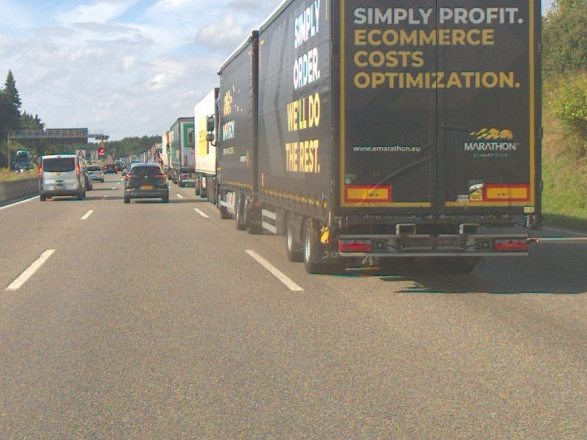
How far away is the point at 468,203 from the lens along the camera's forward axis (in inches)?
523

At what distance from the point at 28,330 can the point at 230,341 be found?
2.00 meters

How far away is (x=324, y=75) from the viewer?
1321 centimetres

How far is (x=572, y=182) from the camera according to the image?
37.6 metres

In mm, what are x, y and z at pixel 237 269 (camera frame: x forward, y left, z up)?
(16028, 831, -690)

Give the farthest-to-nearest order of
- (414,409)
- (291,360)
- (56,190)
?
(56,190)
(291,360)
(414,409)

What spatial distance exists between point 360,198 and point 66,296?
3.66 m

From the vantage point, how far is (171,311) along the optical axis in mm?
11491

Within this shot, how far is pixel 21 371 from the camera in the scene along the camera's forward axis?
26.4ft

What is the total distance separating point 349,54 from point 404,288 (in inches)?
110

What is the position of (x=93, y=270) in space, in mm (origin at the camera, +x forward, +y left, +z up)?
(15599, 2888, -698)

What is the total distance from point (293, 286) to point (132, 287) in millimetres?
2009

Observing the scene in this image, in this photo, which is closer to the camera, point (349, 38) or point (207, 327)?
point (207, 327)

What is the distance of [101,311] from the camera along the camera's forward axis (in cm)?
1124

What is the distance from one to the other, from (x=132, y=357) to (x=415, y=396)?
243 centimetres

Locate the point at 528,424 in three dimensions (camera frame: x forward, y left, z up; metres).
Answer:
(6.85, -1.41, -1.17)

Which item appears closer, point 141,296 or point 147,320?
point 147,320

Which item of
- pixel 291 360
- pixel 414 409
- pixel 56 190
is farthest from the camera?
pixel 56 190

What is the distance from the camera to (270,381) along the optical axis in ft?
25.8

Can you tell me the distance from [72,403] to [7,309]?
473 centimetres

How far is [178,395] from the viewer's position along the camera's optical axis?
7.29 m

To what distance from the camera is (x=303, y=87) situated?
1557cm
